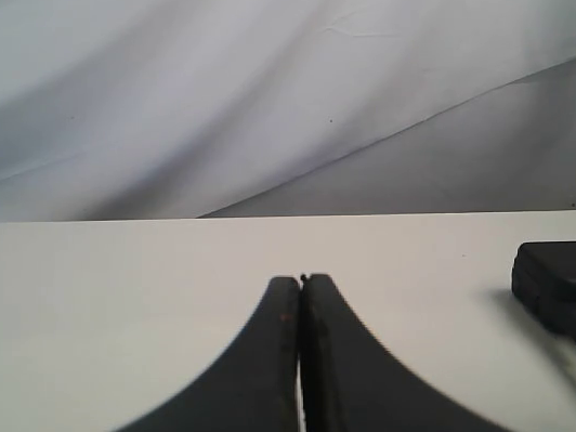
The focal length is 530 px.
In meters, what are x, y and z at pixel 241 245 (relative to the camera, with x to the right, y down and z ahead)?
(-0.055, 0.035, 0.639)

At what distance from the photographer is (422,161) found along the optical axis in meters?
1.015

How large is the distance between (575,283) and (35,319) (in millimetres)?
485

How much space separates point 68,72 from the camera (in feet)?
2.633

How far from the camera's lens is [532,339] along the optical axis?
0.483 m

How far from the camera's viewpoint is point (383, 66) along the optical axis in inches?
35.96

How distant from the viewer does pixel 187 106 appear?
2.822ft

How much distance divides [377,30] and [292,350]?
880 mm

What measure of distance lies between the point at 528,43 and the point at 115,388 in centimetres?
90.1

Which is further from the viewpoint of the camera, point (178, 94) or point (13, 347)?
point (178, 94)

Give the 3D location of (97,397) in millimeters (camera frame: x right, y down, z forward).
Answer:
(-143, 136, 412)

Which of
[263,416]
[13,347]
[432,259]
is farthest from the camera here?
[432,259]

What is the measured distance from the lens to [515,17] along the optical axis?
3.060ft

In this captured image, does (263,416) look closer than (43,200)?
Yes

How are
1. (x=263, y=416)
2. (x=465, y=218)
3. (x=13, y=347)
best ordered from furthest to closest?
(x=465, y=218), (x=13, y=347), (x=263, y=416)

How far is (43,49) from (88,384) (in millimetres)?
559

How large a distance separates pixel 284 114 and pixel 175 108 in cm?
18.1

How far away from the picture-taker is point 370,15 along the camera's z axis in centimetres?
87.3

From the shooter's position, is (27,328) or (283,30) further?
(283,30)

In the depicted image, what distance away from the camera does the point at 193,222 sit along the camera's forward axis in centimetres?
69.7

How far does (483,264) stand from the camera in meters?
0.608

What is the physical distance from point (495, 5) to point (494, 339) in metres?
0.667

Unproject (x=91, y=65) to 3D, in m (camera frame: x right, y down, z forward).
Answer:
(-0.296, -0.227, 0.805)
